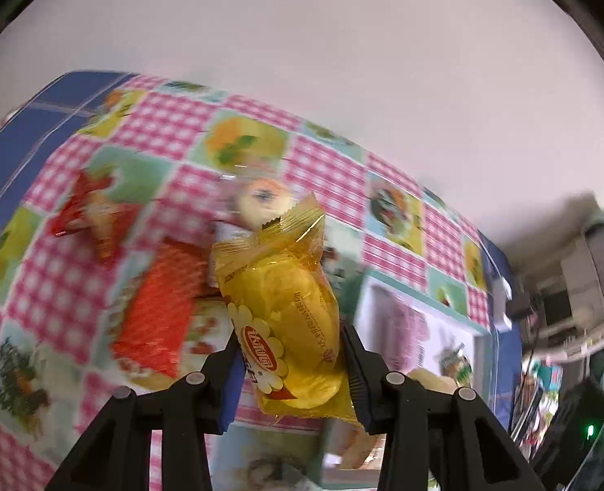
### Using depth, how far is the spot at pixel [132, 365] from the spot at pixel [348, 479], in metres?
I get 0.235m.

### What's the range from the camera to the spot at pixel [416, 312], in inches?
Maybe 10.0in.

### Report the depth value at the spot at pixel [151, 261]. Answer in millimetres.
202mm from the camera.

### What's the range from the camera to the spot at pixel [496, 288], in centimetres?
That's 42.9cm.

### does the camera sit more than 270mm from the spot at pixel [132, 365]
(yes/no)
no

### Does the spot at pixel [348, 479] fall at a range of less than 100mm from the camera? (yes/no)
no

